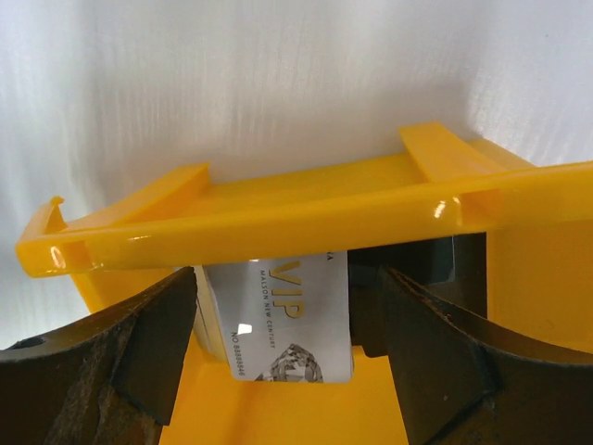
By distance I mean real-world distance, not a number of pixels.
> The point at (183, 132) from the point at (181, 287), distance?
Somewhere around 65 mm.
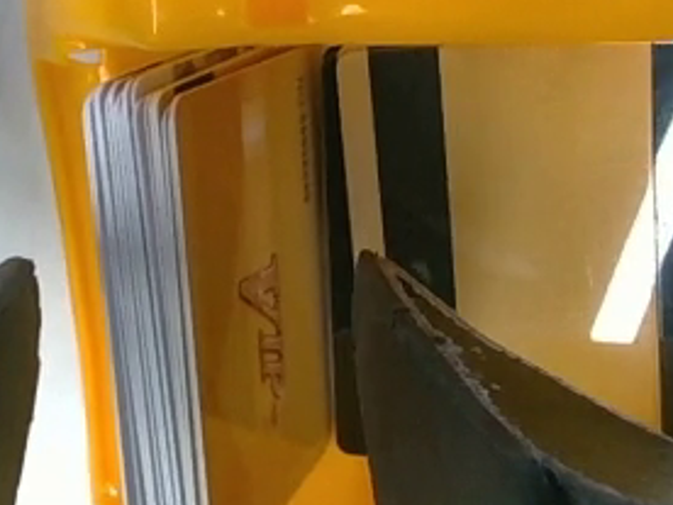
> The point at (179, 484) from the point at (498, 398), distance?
Somewhere around 58 mm.
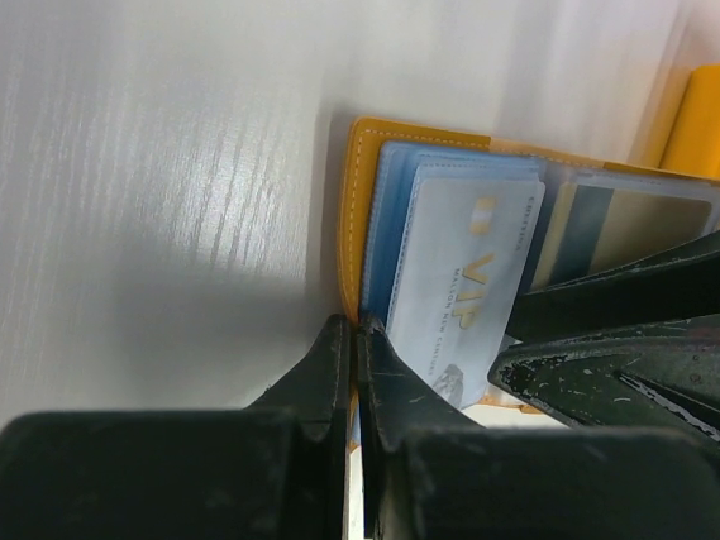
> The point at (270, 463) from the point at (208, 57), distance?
Somewhere around 99 mm.
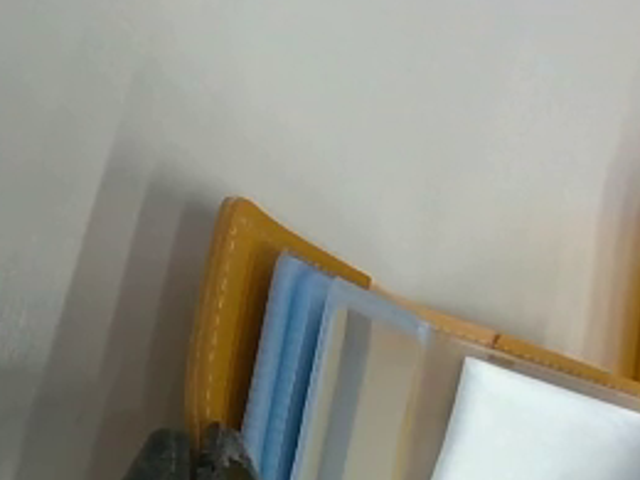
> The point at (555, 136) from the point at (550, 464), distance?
Somewhere around 88 mm.
